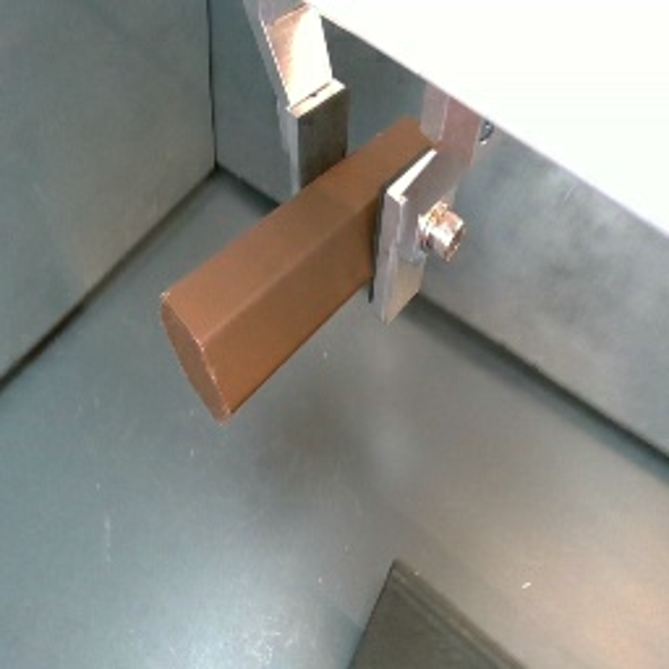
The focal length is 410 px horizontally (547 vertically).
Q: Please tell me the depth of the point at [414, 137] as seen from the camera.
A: Somewhere near 6.2 inches.
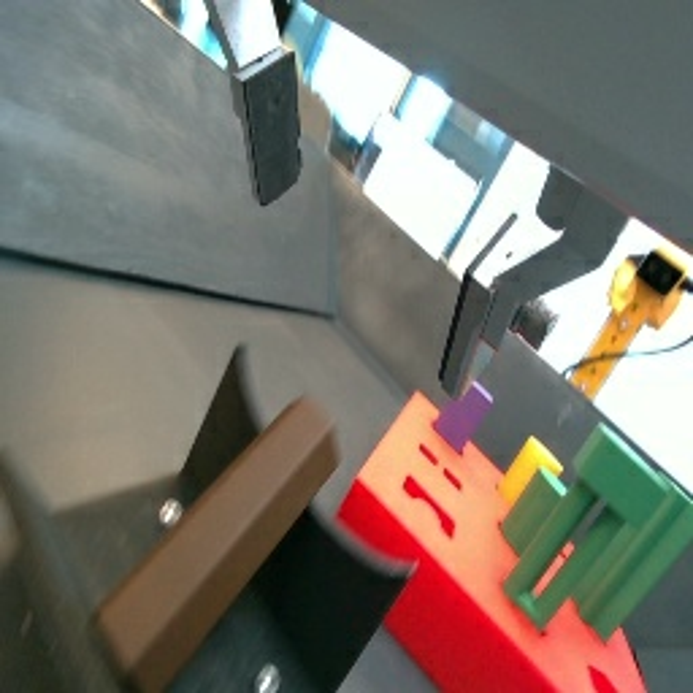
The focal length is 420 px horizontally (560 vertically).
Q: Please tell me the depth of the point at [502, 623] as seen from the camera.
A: Somewhere near 9.6 inches.
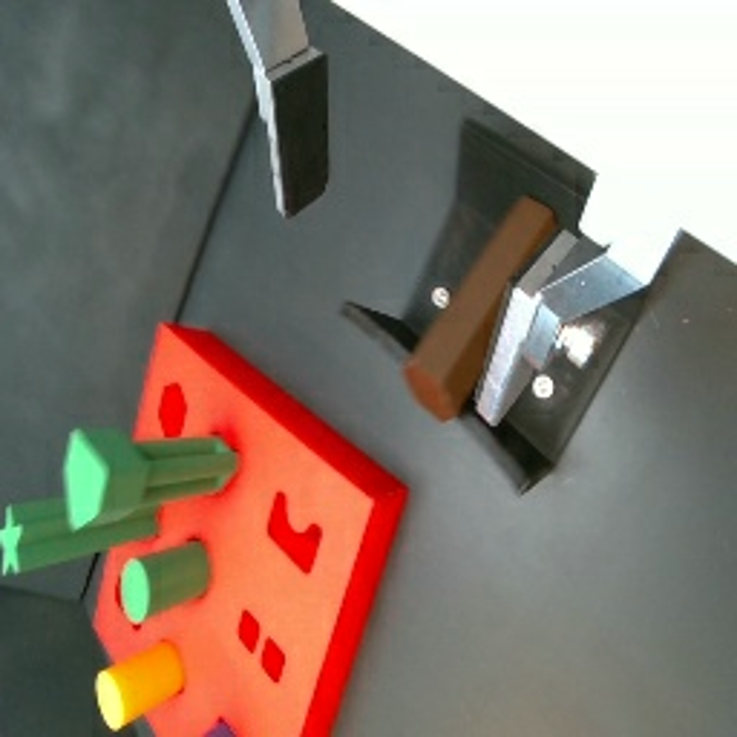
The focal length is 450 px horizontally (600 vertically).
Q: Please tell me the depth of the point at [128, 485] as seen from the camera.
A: Somewhere near 9.8 inches.
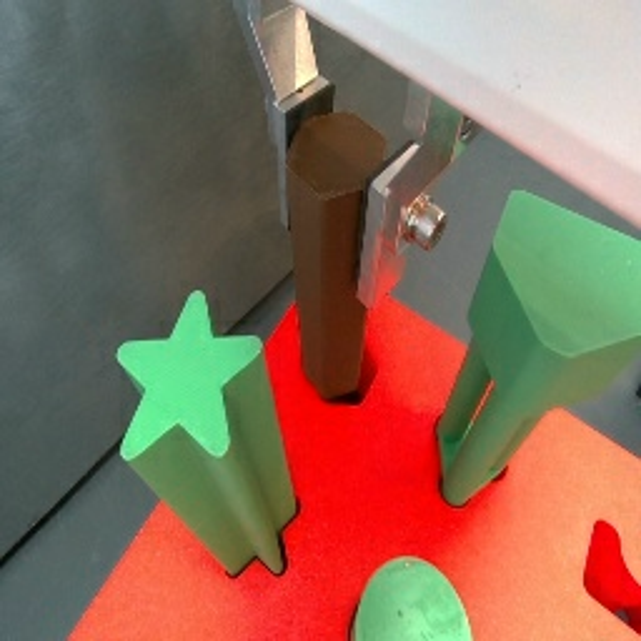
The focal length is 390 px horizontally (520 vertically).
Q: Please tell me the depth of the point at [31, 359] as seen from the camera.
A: Somewhere near 8.4 inches.
